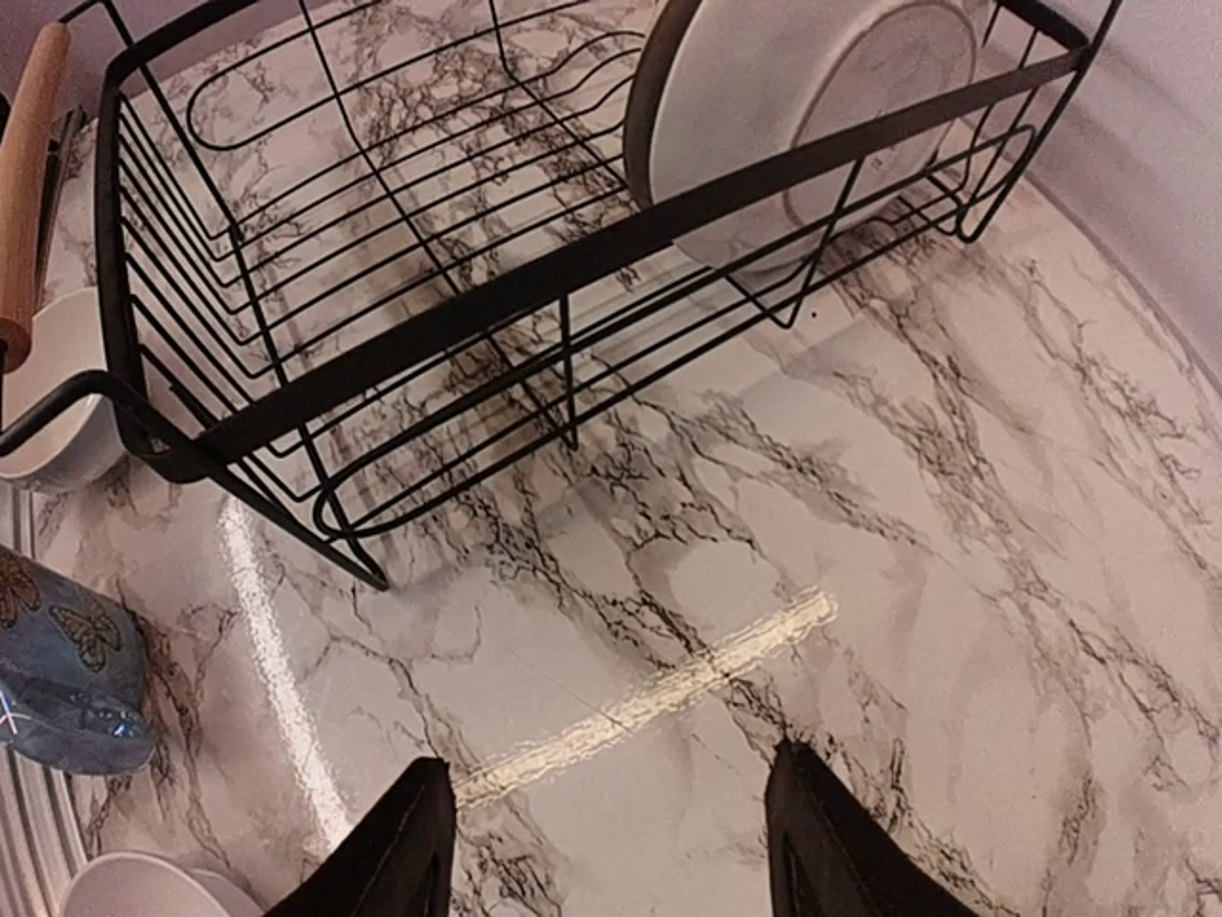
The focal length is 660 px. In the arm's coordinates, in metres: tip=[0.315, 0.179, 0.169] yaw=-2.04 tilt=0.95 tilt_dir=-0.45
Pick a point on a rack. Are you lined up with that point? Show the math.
Rack: pixel (379, 287)
Going straight down, the gripper lands at: (611, 778)
Error right in the image ≈ -0.128 m
Error up in the image ≈ 0.250 m
Image right, in the arm's axes = (cos(yaw), sin(yaw)) = (cos(-2.04), sin(-2.04)) = (-0.452, -0.892)
Image up, in the arm's axes = (-sin(yaw), cos(yaw)) = (0.892, -0.452)
Move = error right * image right + error up * image up = -0.128 * (-0.452, -0.892) + 0.250 * (0.892, -0.452) = (0.281, 0.001) m
New position = tip + move = (0.315, 0.179) + (0.281, 0.001) = (0.596, 0.180) m
Length of the move = sqrt(0.281^2 + 0.001^2) = 0.281 m
Lined up (within 0.02 m)? 0.281 >= 0.02, so no
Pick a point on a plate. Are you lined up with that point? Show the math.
Plate: pixel (739, 81)
Going straight down, the gripper lands at: (611, 778)
Error right in the image ≈ 0.048 m
Error up in the image ≈ 0.210 m
Image right, in the arm's axes = (cos(yaw), sin(yaw)) = (cos(-2.04), sin(-2.04)) = (-0.452, -0.892)
Image up, in the arm's axes = (-sin(yaw), cos(yaw)) = (0.892, -0.452)
Move = error right * image right + error up * image up = 0.048 * (-0.452, -0.892) + 0.210 * (0.892, -0.452) = (0.166, -0.138) m
New position = tip + move = (0.315, 0.179) + (0.166, -0.138) = (0.481, 0.041) m
Length of the move = sqrt(0.166^2 + (-0.138)^2) = 0.216 m
Lined up (within 0.02 m)? 0.216 >= 0.02, so no
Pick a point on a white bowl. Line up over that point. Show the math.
White bowl: pixel (73, 449)
Going straight down, the gripper lands at: (611, 778)
Error right in the image ≈ -0.257 m
Error up in the image ≈ 0.121 m
Image right, in the arm's axes = (cos(yaw), sin(yaw)) = (cos(-2.04), sin(-2.04)) = (-0.452, -0.892)
Image up, in the arm's axes = (-sin(yaw), cos(yaw)) = (0.892, -0.452)
Move = error right * image right + error up * image up = -0.257 * (-0.452, -0.892) + 0.121 * (0.892, -0.452) = (0.224, 0.175) m
New position = tip + move = (0.315, 0.179) + (0.224, 0.175) = (0.539, 0.354) m
Length of the move = sqrt(0.224^2 + 0.175^2) = 0.284 m
Lined up to begin with (within 0.02 m)? 0.284 >= 0.02, so no
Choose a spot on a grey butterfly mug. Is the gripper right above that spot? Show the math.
Grey butterfly mug: pixel (69, 640)
Going straight down, the gripper lands at: (611, 778)
Error right in the image ≈ -0.223 m
Error up in the image ≈ 0.029 m
Image right, in the arm's axes = (cos(yaw), sin(yaw)) = (cos(-2.04), sin(-2.04)) = (-0.452, -0.892)
Image up, in the arm's axes = (-sin(yaw), cos(yaw)) = (0.892, -0.452)
Move = error right * image right + error up * image up = -0.223 * (-0.452, -0.892) + 0.029 * (0.892, -0.452) = (0.127, 0.186) m
New position = tip + move = (0.315, 0.179) + (0.127, 0.186) = (0.442, 0.365) m
Length of the move = sqrt(0.127^2 + 0.186^2) = 0.225 m
Lined up (within 0.02 m)? 0.225 >= 0.02, so no
